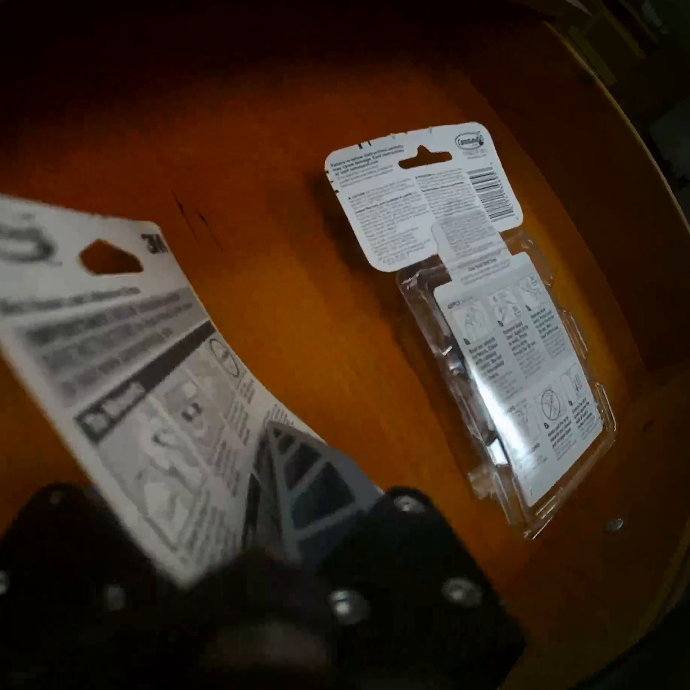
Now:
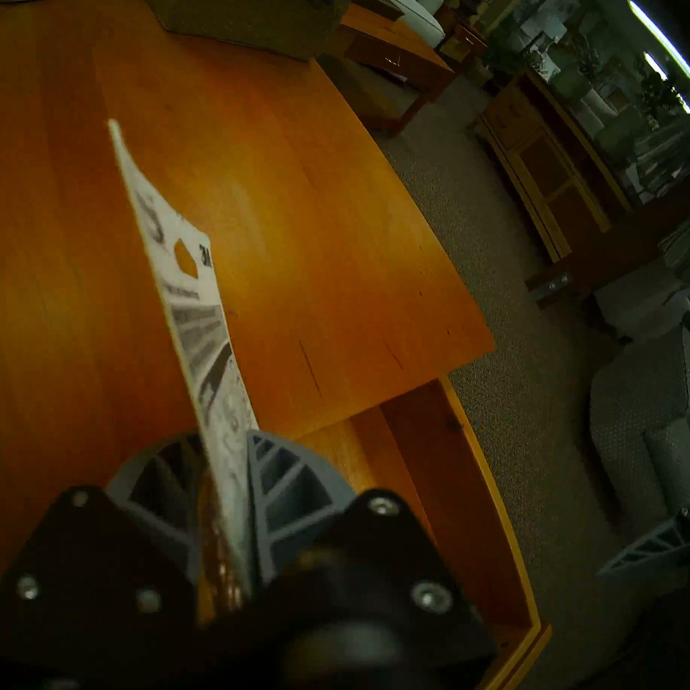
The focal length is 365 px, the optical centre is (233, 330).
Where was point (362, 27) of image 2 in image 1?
out of view
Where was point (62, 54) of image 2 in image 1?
out of view
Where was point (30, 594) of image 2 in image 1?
on the gripper
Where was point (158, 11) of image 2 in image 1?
out of view
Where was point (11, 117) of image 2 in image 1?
out of view
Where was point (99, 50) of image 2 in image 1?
out of view
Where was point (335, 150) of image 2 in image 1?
out of view
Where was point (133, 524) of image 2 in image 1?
on the gripper
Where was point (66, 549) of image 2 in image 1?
on the gripper
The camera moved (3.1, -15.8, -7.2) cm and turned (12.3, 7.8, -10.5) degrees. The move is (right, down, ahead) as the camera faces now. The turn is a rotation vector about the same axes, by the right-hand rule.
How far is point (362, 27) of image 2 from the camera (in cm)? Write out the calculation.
In image 1: out of view, so can't triangulate
Depth by eye ≈ 118.3 cm
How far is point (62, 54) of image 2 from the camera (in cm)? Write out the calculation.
In image 1: out of view, so can't triangulate
Depth by eye ≈ 25.3 cm
